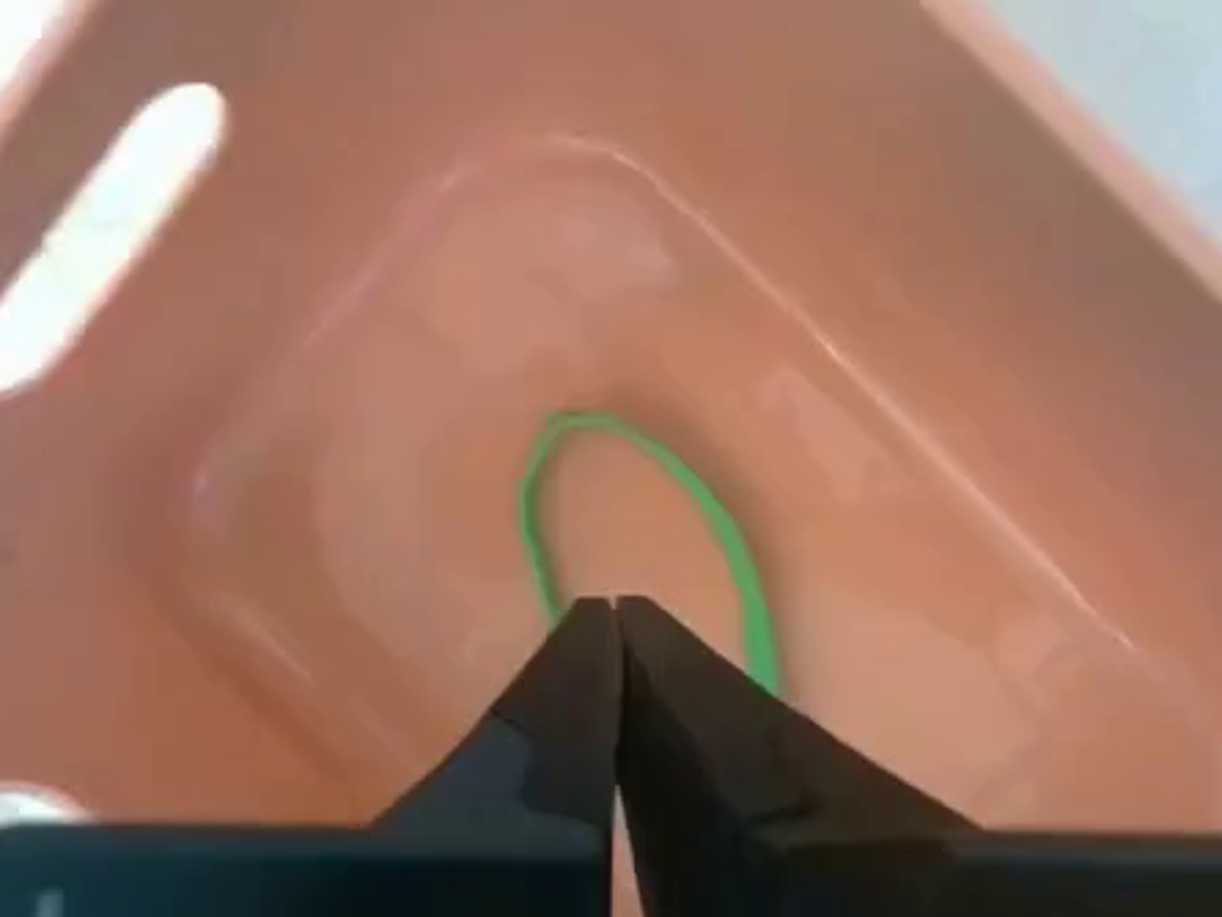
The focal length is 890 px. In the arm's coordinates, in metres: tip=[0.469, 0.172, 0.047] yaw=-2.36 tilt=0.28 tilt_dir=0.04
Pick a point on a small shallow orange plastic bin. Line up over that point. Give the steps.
Small shallow orange plastic bin: pixel (748, 218)
Where the gripper would land: (640, 546)
Error right in the image ≈ 0.016 m
Error up in the image ≈ 0.055 m
Image right, in the arm's axes = (cos(yaw), sin(yaw)) = (cos(-2.36), sin(-2.36)) = (-0.710, -0.704)
Image up, in the arm's axes = (-sin(yaw), cos(yaw)) = (0.704, -0.710)
Move = error right × image right + error up × image up = 0.016 × (-0.710, -0.704) + 0.055 × (0.704, -0.710) = (0.027, -0.050) m
Goal = tip + move = (0.469, 0.172) + (0.027, -0.050) = (0.496, 0.122) m
Length of the move = √(0.027² + (-0.050)²) = 0.057 m
Lined up before the move (within 0.02 m)? 0.057 ≥ 0.02, so no
